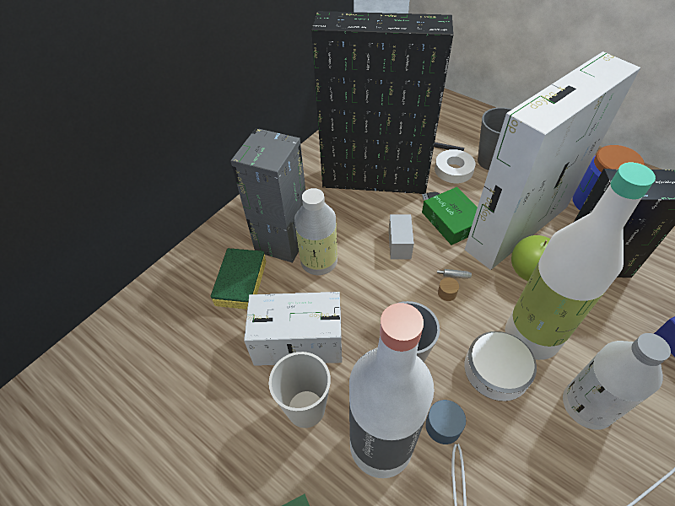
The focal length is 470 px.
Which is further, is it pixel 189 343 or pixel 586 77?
pixel 189 343

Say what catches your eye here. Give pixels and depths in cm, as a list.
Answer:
- sponge (238, 277): 69.0 cm
- box (546, 154): 55.9 cm
- cylinder (445, 422): 55.0 cm

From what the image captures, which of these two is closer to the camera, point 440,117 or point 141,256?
point 141,256

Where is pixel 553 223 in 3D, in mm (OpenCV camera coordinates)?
(359, -50, 776)

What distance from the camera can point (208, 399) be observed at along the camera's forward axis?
1.988 ft

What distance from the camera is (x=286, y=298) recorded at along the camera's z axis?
2.001 ft

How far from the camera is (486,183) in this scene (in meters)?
0.628

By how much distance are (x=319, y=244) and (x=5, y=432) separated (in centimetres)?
46.5

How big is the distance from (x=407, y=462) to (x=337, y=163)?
47.7 centimetres

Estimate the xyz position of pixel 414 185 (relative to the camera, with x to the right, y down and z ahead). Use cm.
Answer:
(13.4, -11.8, 80.9)

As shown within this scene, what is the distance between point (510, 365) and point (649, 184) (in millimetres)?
277

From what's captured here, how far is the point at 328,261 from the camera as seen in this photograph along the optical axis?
70.4cm

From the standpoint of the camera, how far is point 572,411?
22.55 inches

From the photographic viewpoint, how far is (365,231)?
2.542 ft

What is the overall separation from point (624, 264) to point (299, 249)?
0.476 m

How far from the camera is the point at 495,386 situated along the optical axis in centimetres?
57.1

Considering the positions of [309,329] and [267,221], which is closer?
[309,329]

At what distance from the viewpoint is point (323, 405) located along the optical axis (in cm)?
53.5
